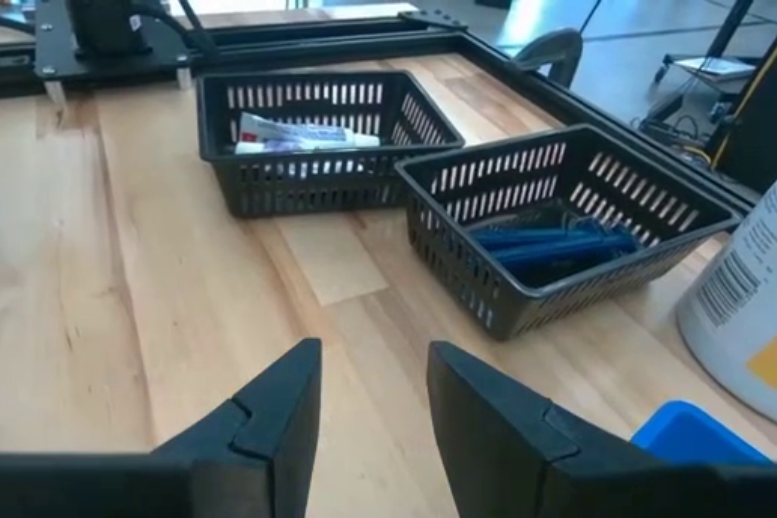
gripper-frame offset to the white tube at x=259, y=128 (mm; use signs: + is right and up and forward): (-65, 31, 257)
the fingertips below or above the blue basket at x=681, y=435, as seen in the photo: above
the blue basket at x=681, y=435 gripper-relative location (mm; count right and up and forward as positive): (106, -54, 39)
